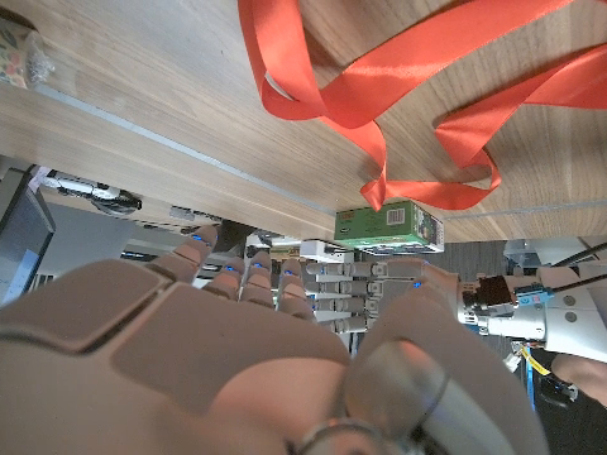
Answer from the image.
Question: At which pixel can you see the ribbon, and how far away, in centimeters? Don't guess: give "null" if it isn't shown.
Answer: [419, 65], 18.4 cm

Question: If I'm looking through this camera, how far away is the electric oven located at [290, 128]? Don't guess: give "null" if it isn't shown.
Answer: null

